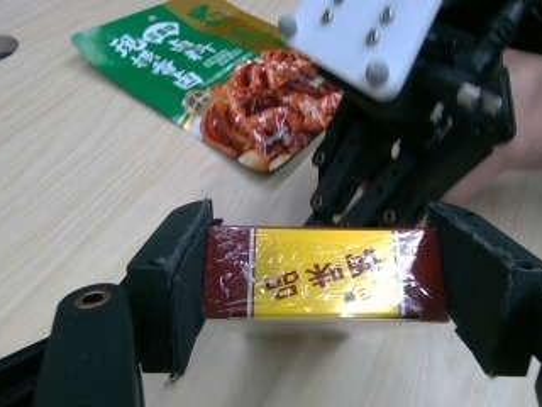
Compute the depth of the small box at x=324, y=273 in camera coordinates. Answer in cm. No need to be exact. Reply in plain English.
8 cm, roughly.

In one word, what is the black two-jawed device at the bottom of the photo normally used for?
Gripping

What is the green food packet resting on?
A light wooden table

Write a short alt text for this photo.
A black gripper holds a small yellow and dark red box above a table, with a green food packet behind it.

